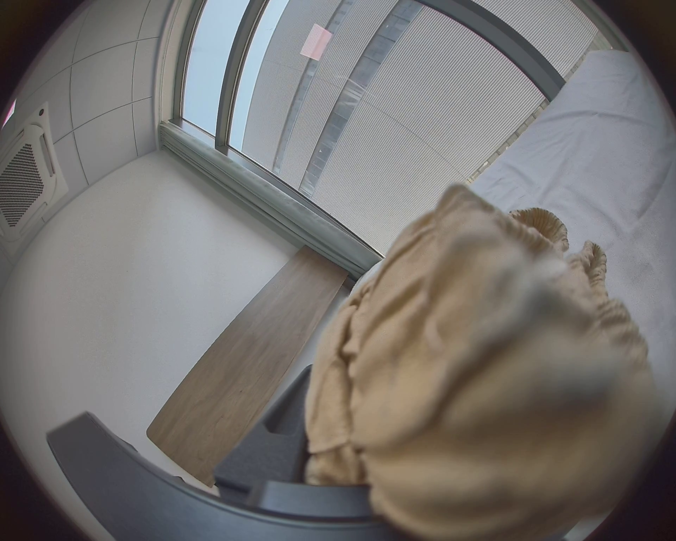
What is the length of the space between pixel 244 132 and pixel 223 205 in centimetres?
60.8

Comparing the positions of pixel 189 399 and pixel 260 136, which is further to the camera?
pixel 260 136

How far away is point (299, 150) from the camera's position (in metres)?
1.05

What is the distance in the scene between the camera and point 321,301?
1.14 metres

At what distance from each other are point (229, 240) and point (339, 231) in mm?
781

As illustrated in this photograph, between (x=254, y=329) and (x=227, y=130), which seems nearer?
(x=254, y=329)

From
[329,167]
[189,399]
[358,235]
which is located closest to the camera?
[189,399]

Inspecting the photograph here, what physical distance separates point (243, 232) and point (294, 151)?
67.7 centimetres

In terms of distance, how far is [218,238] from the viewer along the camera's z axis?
3.730 feet

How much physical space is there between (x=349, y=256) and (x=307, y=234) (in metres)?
0.33

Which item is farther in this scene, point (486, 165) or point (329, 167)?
point (329, 167)

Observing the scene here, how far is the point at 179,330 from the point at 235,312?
0.34 metres

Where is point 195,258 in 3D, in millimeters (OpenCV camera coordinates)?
(-917, -81, 1001)

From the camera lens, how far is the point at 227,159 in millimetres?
1111

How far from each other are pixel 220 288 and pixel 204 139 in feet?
4.47

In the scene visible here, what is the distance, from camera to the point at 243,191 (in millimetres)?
1191

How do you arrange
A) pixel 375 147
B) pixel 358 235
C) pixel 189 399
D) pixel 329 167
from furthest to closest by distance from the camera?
1. pixel 358 235
2. pixel 329 167
3. pixel 375 147
4. pixel 189 399

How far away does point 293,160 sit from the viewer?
44.34 inches

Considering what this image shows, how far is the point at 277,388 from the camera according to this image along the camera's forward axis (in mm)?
778

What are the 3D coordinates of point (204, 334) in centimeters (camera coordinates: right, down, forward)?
(-71.5, 34.2, 81.5)

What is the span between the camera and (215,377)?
2.290ft

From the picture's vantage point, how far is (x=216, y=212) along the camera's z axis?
1.23 metres

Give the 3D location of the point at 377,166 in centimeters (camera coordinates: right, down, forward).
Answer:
(22.1, -57.5, 91.5)
